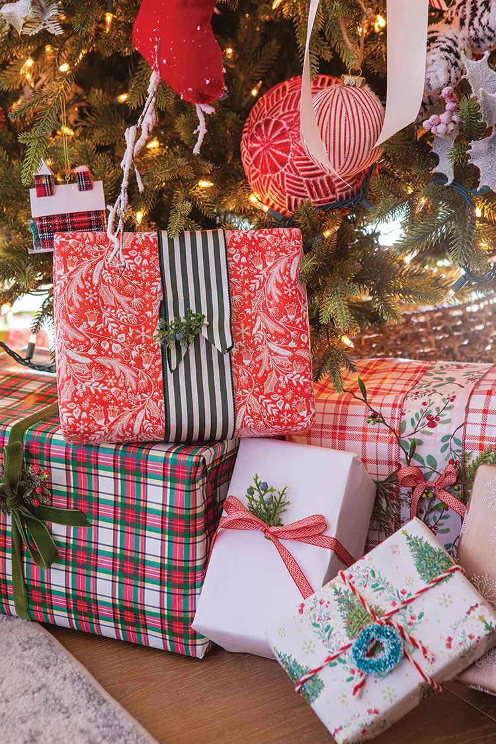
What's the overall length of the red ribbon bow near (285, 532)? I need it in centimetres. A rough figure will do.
16 centimetres.
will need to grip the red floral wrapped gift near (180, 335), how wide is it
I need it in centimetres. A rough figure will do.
31 centimetres.
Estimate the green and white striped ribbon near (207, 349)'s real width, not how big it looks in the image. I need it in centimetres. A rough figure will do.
9 centimetres.
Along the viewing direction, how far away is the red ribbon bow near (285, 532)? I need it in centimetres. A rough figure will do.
119 centimetres.
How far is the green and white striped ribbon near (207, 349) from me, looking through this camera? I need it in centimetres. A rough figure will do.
126 centimetres.
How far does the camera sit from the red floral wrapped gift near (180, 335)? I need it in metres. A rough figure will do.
1.25 metres.
